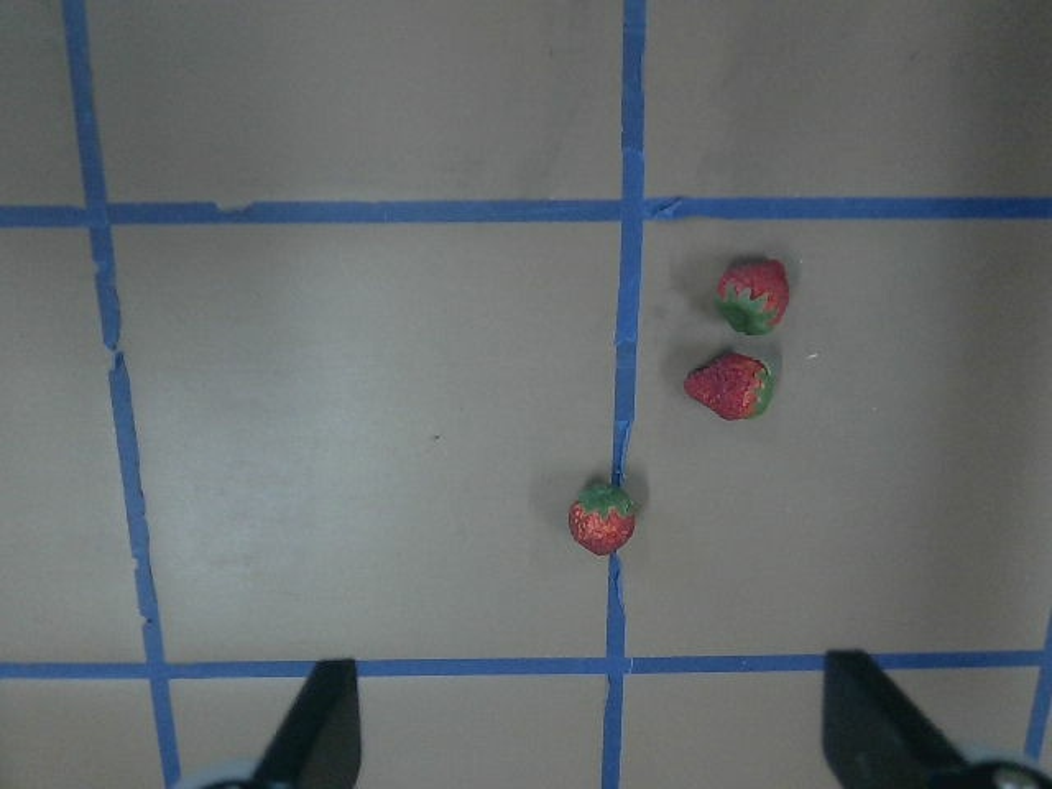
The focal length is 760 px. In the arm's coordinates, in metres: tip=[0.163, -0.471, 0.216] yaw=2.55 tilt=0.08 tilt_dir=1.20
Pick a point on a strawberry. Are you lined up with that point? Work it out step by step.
Strawberry: pixel (732, 385)
Where the gripper would land: (548, 433)
Offset right in the image ≈ 0.082 m
Offset up in the image ≈ 0.026 m
Image right, in the arm's axes = (cos(yaw), sin(yaw)) = (cos(2.55), sin(2.55)) = (-0.830, 0.558)
Image up, in the arm's axes = (-sin(yaw), cos(yaw)) = (-0.558, -0.830)
Move = offset right * image right + offset up * image up = 0.082 * (-0.830, 0.558) + 0.026 * (-0.558, -0.830) = (-0.083, 0.024) m
New position = tip + move = (0.163, -0.471) + (-0.083, 0.024) = (0.080, -0.447) m
Distance to move = sqrt((-0.083)^2 + 0.024^2) = 0.086 m
Lined up (within 0.02 m)? 0.086 >= 0.02, so no
